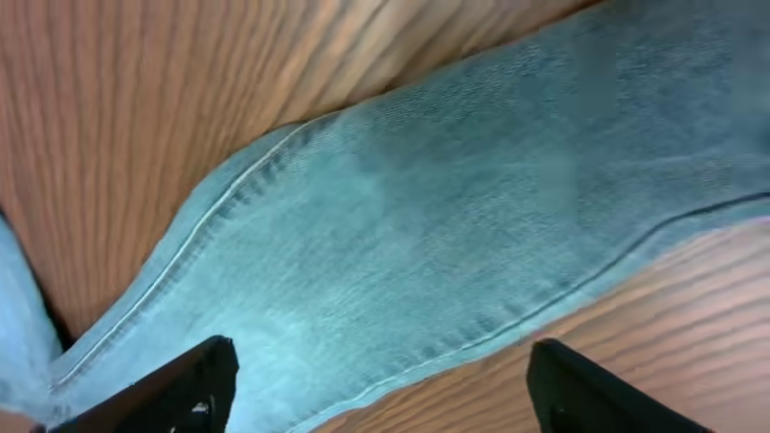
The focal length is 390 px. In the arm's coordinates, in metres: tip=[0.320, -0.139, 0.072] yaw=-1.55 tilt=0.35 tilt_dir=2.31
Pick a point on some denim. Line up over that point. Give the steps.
Denim: at (457, 205)
Spot straight below the gripper: (435, 185)
Gap right in the picture ≈ 0.010 m
Gap up in the picture ≈ -0.007 m
Picture right, in the arm's axes = (cos(yaw), sin(yaw)) = (cos(-1.55), sin(-1.55)) = (0.021, -1.000)
Picture up, in the arm's axes = (-sin(yaw), cos(yaw)) = (1.000, 0.021)
Move = gap right × picture right + gap up × picture up = 0.010 × (0.021, -1.000) + (-0.007) × (1.000, 0.021) = (-0.007, -0.010) m
Target = tip + move = (0.320, -0.139) + (-0.007, -0.010) = (0.313, -0.149) m
Distance to move = √((-0.007)² + (-0.010)²) = 0.012 m
Lined up to begin with (within 0.02 m)? 0.012 < 0.02, so yes
